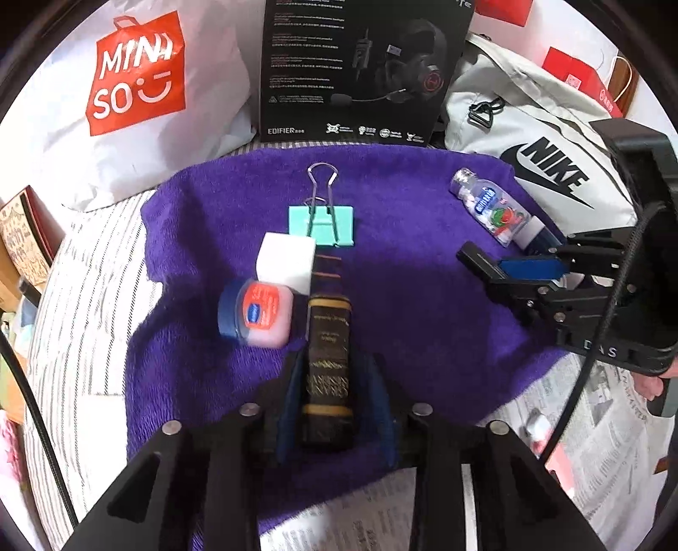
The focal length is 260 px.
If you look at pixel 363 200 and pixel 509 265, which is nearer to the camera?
pixel 509 265

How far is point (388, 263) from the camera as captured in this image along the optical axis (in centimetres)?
16.8

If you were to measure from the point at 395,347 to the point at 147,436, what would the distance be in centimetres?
12.8

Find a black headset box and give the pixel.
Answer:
(360, 63)

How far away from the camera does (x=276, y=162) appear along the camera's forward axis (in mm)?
174

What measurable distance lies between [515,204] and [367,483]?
0.772 feet

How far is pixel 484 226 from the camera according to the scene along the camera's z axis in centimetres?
20.6

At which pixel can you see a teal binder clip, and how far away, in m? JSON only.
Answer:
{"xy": [321, 220], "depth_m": 0.160}

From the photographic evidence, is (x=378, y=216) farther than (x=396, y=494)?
Yes

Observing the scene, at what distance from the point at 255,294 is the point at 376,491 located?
0.115m

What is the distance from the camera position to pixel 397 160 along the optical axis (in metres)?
0.205

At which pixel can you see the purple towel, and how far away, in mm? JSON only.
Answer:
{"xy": [402, 204], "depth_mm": 205}

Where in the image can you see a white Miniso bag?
[135,76]

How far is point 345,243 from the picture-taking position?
16.7 centimetres

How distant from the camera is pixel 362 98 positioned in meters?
0.219

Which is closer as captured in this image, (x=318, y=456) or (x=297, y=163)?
(x=318, y=456)

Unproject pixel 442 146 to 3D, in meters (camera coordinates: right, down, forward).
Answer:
(0.152, -0.211, 0.305)

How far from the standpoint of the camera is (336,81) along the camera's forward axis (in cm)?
19.6

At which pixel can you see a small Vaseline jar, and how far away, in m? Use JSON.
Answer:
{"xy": [258, 316], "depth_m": 0.117}

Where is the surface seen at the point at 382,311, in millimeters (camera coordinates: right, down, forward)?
(27, 10, 149)

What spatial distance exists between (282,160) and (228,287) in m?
0.112

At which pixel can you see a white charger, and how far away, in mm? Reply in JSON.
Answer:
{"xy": [286, 262], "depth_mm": 128}

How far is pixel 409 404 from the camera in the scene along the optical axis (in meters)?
0.081
